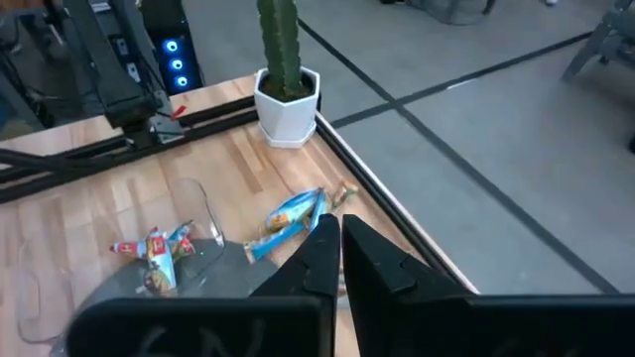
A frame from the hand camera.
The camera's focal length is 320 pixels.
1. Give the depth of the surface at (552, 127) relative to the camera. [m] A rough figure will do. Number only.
2.2
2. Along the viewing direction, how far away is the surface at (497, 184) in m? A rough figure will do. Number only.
1.8
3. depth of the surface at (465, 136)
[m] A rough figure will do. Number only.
2.1
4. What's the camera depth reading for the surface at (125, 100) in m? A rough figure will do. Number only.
0.6
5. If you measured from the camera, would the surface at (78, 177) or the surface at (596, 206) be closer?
surface at (78, 177)
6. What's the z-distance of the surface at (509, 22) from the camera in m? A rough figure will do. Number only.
3.2
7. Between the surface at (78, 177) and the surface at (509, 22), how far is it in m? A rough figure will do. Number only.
3.8
